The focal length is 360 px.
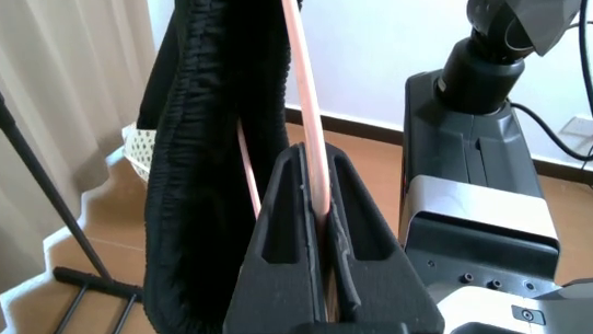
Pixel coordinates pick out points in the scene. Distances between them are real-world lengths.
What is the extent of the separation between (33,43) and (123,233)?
0.669 m

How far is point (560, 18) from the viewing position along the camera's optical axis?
0.363 metres

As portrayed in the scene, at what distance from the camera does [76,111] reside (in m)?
1.162

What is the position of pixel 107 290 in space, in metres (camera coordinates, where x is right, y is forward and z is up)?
(-0.609, 1.119, -0.399)

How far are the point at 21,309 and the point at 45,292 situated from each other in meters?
0.073

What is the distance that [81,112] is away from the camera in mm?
1207

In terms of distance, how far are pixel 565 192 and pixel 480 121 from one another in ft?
5.271

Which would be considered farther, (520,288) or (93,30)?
(93,30)

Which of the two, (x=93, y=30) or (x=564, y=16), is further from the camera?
(x=93, y=30)

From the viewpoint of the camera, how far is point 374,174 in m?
1.553

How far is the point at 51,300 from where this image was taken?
1089mm

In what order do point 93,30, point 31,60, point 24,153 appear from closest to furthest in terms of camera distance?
point 24,153 < point 31,60 < point 93,30

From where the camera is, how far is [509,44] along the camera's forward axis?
15.67 inches

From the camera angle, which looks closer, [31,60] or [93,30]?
[31,60]

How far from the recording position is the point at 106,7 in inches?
49.40

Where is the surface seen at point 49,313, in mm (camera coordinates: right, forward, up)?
(-763, 1062, -454)

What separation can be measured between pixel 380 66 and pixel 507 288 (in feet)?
4.025

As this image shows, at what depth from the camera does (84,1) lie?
3.702 ft

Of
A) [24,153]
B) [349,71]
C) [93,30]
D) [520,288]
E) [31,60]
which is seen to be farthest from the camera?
[349,71]

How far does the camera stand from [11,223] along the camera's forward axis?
0.976m

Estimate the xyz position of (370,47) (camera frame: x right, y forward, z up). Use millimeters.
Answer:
(288, 1397, 467)

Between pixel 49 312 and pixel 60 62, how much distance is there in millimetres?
774

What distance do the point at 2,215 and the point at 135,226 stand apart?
41.7 cm
